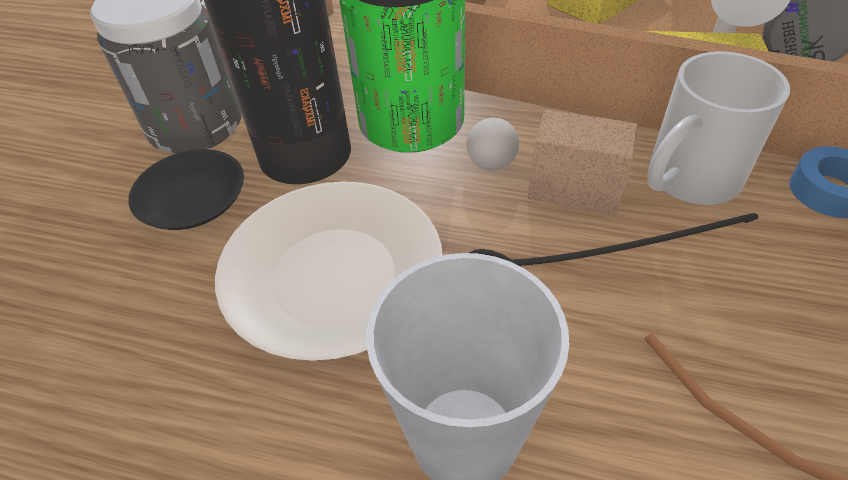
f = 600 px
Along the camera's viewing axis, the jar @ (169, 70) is 434 mm out.
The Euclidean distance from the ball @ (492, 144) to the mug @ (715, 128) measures 147 mm.
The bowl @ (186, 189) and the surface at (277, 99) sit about 115 mm from each other.
